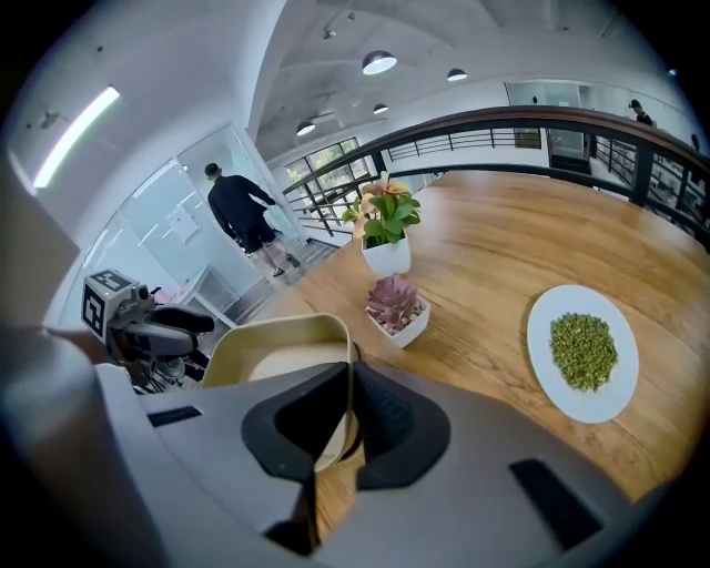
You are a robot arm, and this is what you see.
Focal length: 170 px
**Question:** Depth of the spot at pixel [231, 170] from the viewer?
**Answer:** 104.8 inches

**Question:** Between the spot at pixel [352, 310] and the spot at pixel [467, 243], how far is it?
**Answer:** 9.1 inches

**Question:** The spot at pixel [398, 237] is it farther from camera than the spot at pixel [334, 233]? Answer yes or no.
**Answer:** no

**Question:** Is the spot at pixel [352, 310] less than 20 inches away from where the picture was taken? Answer yes or no.
**Answer:** yes

